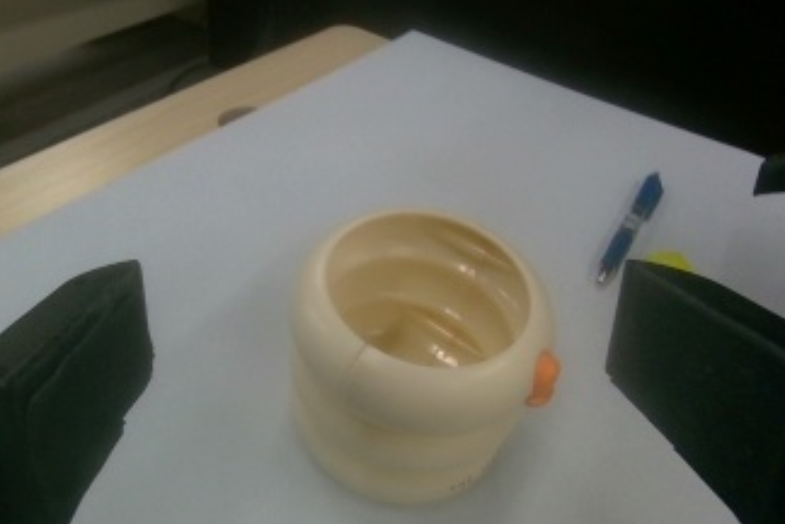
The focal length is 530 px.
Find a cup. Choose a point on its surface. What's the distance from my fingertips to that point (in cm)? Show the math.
Where the fingertips would meet: at (370, 285), depth ≈ 11.4 cm
Cup: at (415, 413), depth ≈ 17.6 cm
Forward = object depth − fingertip depth = 17.6 − 11.4 = 6.2 cm
Right of the fingertips ≈ 2.1 cm
Down from the fingertips ≈ 4.7 cm
Total distance = √(forward² + right² + down²) = √(6.2² + 2.1² + 4.7²) = 8.1 cm
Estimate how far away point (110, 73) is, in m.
1.840
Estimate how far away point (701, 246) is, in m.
0.372
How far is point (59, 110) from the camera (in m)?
1.661
